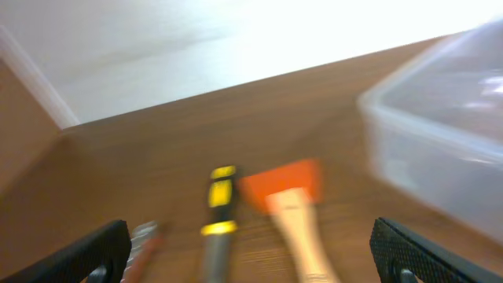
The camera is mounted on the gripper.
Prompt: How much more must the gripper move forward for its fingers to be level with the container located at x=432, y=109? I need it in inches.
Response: 10.6 in

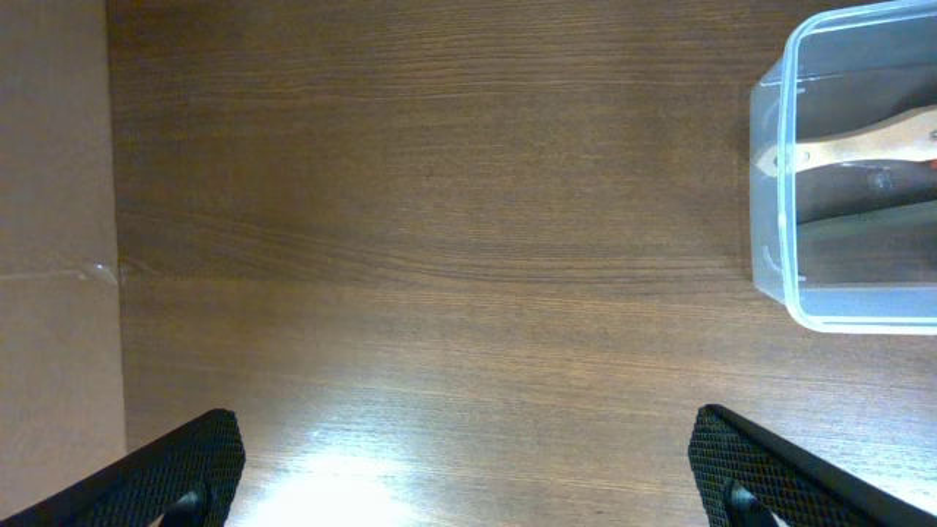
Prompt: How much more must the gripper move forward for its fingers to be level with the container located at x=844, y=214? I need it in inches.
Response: 10.5 in

